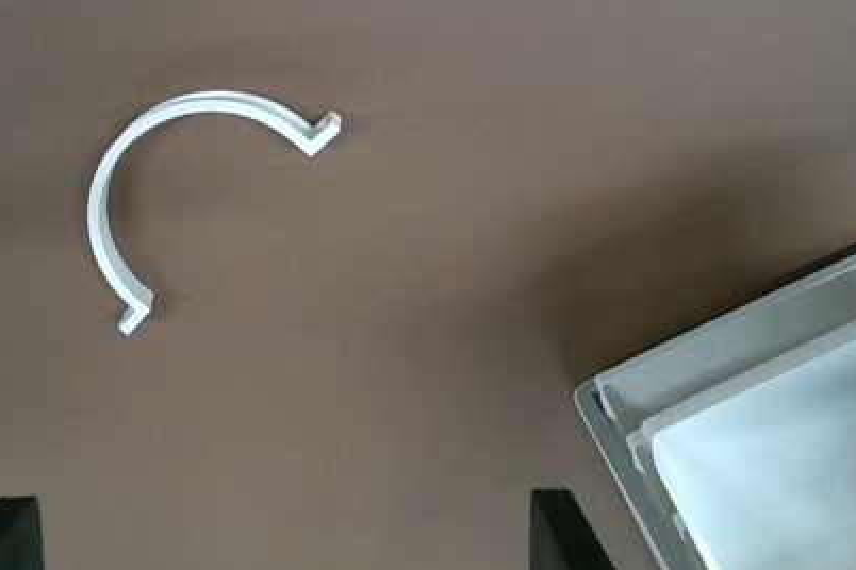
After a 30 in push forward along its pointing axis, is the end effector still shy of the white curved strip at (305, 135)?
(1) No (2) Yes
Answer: (1) No
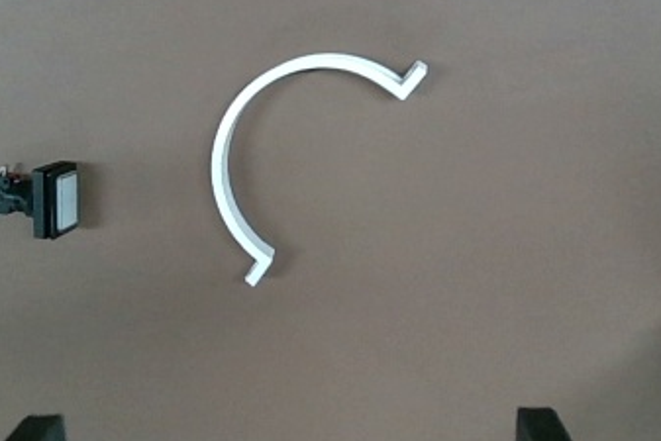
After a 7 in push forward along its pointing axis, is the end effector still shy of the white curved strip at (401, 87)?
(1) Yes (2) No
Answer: (1) Yes
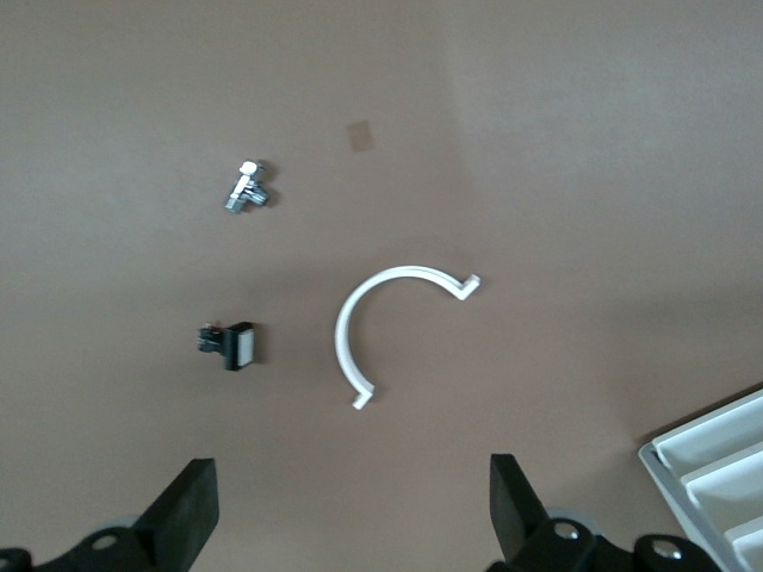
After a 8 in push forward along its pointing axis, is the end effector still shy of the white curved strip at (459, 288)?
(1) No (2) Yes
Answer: (2) Yes
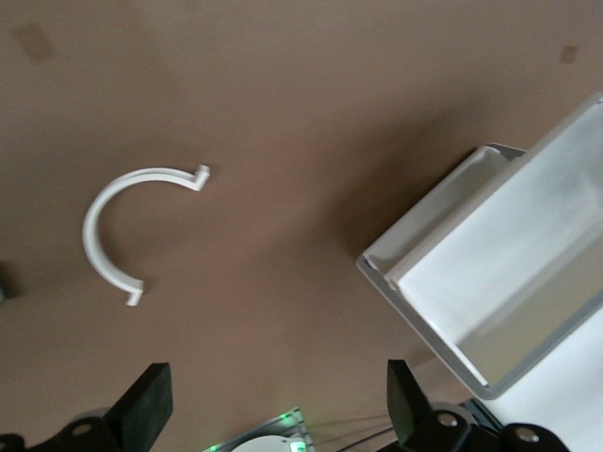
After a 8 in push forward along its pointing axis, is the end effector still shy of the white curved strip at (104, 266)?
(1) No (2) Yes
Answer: (2) Yes
